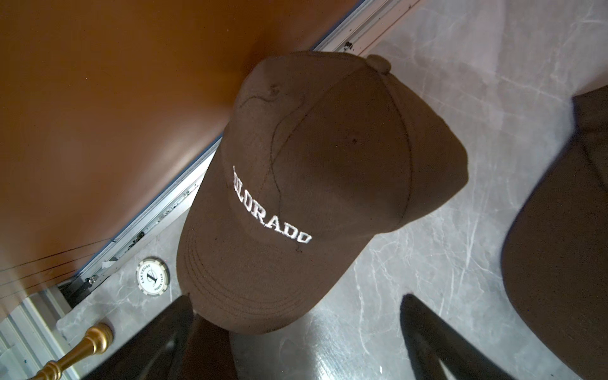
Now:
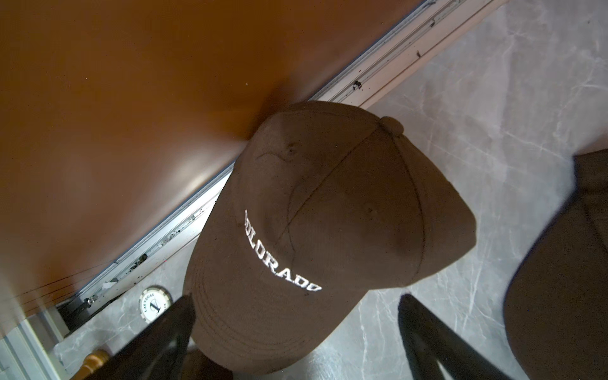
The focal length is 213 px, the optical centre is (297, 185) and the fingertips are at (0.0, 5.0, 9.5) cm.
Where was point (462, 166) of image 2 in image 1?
[456, 116]
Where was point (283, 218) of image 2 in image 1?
[266, 158]
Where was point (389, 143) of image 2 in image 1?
[374, 78]
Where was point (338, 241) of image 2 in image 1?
[324, 178]
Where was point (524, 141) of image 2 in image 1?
[521, 85]
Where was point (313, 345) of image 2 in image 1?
[309, 305]
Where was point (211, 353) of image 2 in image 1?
[206, 313]
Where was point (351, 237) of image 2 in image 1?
[336, 172]
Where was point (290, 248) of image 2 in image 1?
[275, 190]
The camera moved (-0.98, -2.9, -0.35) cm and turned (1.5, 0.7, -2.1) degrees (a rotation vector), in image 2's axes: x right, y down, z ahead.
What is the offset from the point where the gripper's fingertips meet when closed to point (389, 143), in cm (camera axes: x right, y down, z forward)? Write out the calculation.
Same point in image 1: (374, 78)
Lens distortion: small
Without the rotation = (374, 78) rotated by (-1.5, -0.7, 2.1) degrees = (374, 88)
Disparity in y = 88 - 143 = -55 px
Pixels from centre = 88 - 185 = -97 px
Depth = (focal length × move down - pixels from centre × move ahead) / disparity = (213 × (-2.9) - (-97) × (-0.35)) / (-55) = (-617.7 - 33.95) / (-55) = -651.65 / (-55) = 11.8 cm
Right of the camera ≈ 5.1 cm
Down from the camera ≈ -2.2 cm
Offset = (right, down, depth) - fingertips = (5.1, -2.2, 11.8) - (0.0, 5.0, 9.5) = (5.1, -7.2, 2.3) cm
Would the fingertips close on that exact spot? no
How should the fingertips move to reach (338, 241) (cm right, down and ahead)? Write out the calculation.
Same point in image 1: (324, 178)
Lens distortion: small
Without the rotation = (324, 178) rotated by (-1.5, -0.7, 2.1) degrees = (321, 185)
Disparity in y = 185 - 241 = -56 px
Pixels from centre = 185 - 185 = 0 px
Depth = (focal length × move down - pixels from centre × move ahead) / disparity = (213 × (-2.9) - 0 × (-0.35)) / (-56) = (-617.7 - 0) / (-56) = -617.7 / (-56) = 11.0 cm
Right of the camera ≈ 2.1 cm
Down from the camera ≈ 2.7 cm
Offset = (right, down, depth) - fingertips = (2.1, 2.7, 11.0) - (0.0, 5.0, 9.5) = (2.1, -2.3, 1.5) cm
Would the fingertips close on that exact spot? no
